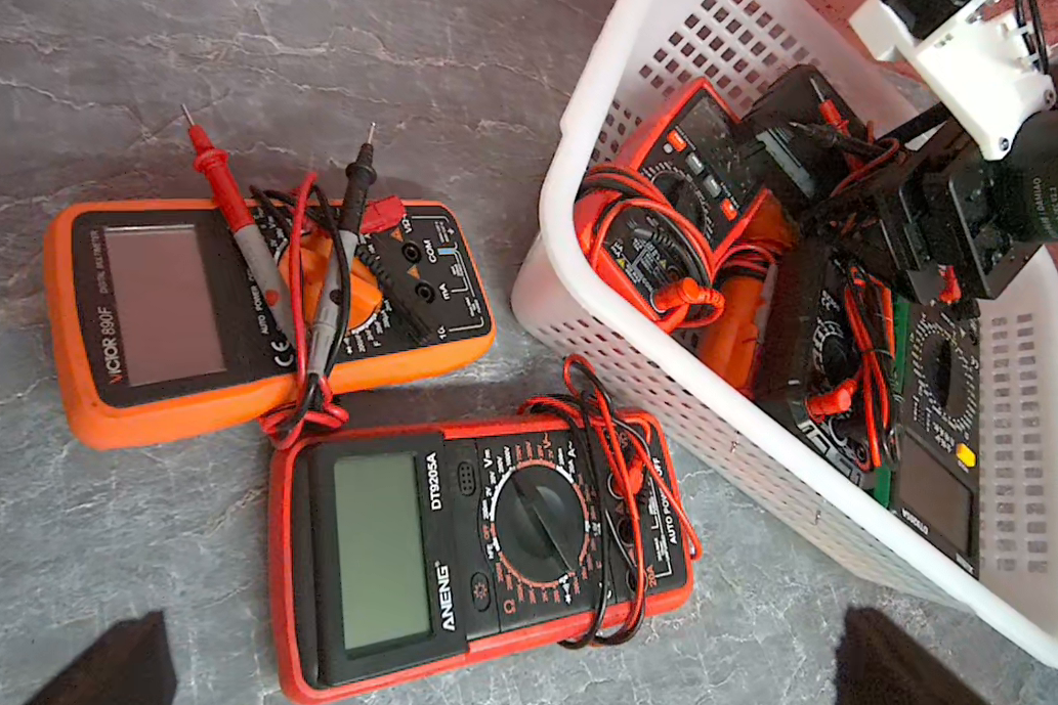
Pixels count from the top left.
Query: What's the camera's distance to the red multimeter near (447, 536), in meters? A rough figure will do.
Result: It's roughly 0.27 m from the lens.
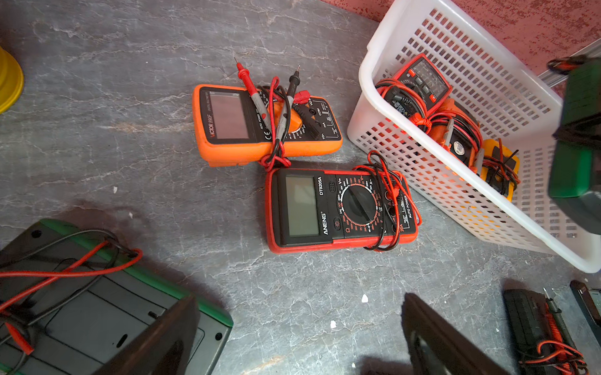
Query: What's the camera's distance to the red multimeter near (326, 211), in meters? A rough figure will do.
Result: It's roughly 0.23 m from the lens.
